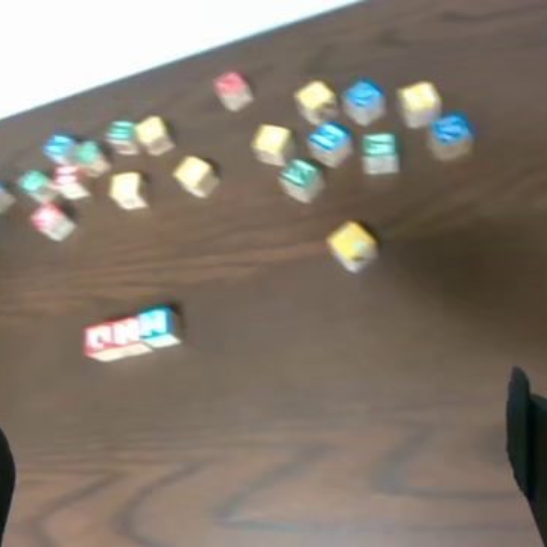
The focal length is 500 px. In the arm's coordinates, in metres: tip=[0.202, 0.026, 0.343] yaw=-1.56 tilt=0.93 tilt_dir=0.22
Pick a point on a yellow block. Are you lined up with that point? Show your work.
Yellow block: at (348, 240)
Where the gripper would land if it went straight down: (364, 507)
Gap right in the image: about 0.010 m (as if seen from straight overhead; perspective puts the point's pixel left of the landing spot)
Gap up in the image: about 0.228 m
Image right, in the arm's axes = (cos(yaw), sin(yaw)) = (cos(-1.56), sin(-1.56)) = (0.011, -1.000)
Image up, in the arm's axes = (-sin(yaw), cos(yaw)) = (1.000, 0.011)
Move = gap right * image right + gap up * image up = 0.010 * (0.011, -1.000) + 0.228 * (1.000, 0.011) = (0.228, -0.007) m
Goal = tip + move = (0.202, 0.026) + (0.228, -0.007) = (0.430, 0.019) m
Distance to move = sqrt(0.228^2 + (-0.007)^2) = 0.228 m
Lined up (within 0.02 m)? 0.228 >= 0.02, so no
